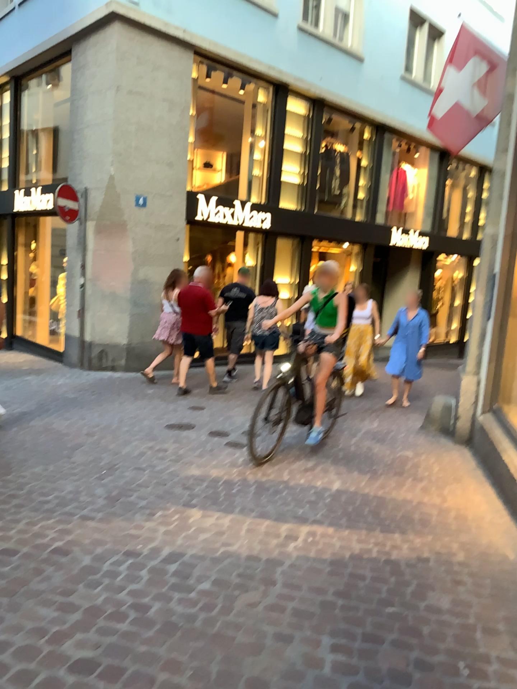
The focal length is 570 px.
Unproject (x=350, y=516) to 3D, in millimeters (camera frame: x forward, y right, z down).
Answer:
(3674, 594, 1154)

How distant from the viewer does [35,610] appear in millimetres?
2312

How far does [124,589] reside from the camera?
254 centimetres

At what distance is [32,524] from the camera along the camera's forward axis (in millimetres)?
3129

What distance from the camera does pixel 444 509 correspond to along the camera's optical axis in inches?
156

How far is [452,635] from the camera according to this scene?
2375mm

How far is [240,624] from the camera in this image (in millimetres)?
2336

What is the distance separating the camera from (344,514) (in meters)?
3.71

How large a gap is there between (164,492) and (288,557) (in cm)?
114

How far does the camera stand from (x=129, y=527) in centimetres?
321

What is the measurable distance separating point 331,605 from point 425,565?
0.75 meters

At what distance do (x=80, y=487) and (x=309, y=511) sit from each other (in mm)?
1505

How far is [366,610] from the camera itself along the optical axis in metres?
2.52

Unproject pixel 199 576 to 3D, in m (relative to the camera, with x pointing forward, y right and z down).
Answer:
(2.72, -0.28, 1.13)

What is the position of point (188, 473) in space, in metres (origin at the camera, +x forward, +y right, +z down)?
(4.27, -0.51, 1.02)
